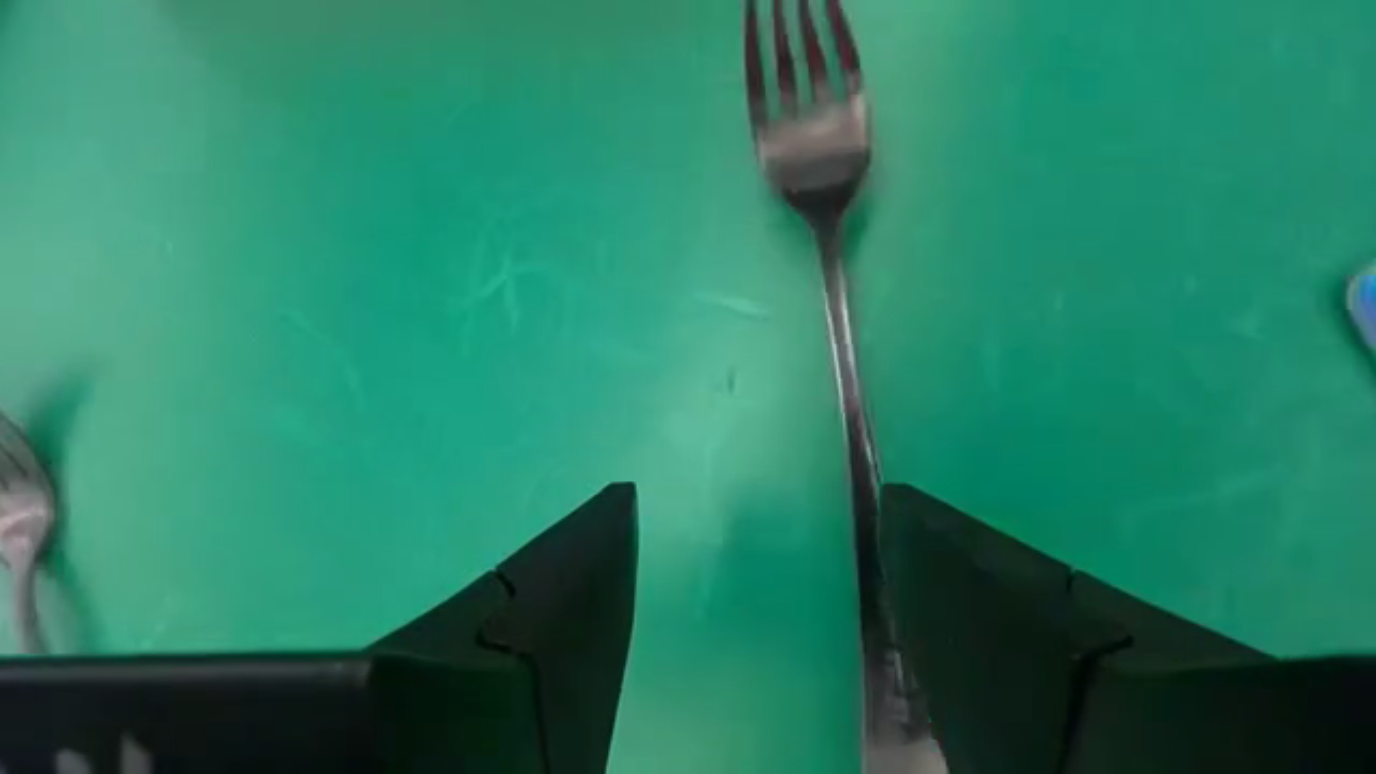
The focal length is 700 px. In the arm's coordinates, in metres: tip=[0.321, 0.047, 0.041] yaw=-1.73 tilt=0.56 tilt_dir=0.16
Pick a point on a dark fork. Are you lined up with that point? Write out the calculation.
Dark fork: pixel (835, 280)
Spot straight below the gripper: (782, 515)
Error right in the picture ≈ 0.013 m
Error up in the picture ≈ 0.052 m
Picture right, in the arm's axes = (cos(yaw), sin(yaw)) = (cos(-1.73), sin(-1.73)) = (-0.159, -0.987)
Picture up, in the arm's axes = (-sin(yaw), cos(yaw)) = (0.987, -0.159)
Move = error right * picture right + error up * picture up = 0.013 * (-0.159, -0.987) + 0.052 * (0.987, -0.159) = (0.049, -0.021) m
New position = tip + move = (0.321, 0.047) + (0.049, -0.021) = (0.370, 0.026) m
Distance to move = sqrt(0.049^2 + (-0.021)^2) = 0.053 m
Lined up (within 0.02 m)? 0.053 >= 0.02, so no
